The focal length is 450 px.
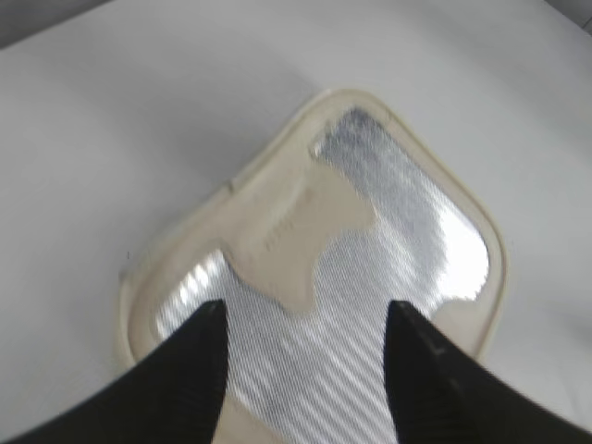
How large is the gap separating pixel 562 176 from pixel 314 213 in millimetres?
356

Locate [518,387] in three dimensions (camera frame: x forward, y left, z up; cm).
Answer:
(35.5, -17.2, -13.9)

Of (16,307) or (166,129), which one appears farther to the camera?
(166,129)

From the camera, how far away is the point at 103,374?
0.931 ft

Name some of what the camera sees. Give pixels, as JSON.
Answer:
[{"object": "lid", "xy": [370, 232]}]

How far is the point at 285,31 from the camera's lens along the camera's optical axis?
1.519ft

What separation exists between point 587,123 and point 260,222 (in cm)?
47.7

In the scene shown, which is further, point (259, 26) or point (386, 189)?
point (259, 26)

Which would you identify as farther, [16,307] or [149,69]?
[149,69]

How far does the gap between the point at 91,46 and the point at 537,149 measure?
0.45 m

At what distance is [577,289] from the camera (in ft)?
1.36

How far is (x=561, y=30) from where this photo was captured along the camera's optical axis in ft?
2.01

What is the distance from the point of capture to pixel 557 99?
538 mm

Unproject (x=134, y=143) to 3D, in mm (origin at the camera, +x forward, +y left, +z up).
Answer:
(359, 127, 50)

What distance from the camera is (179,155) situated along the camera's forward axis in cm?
36.5

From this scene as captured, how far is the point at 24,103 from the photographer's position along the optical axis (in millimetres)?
351

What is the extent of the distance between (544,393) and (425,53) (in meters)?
0.35

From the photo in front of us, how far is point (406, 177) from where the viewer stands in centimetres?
27.8
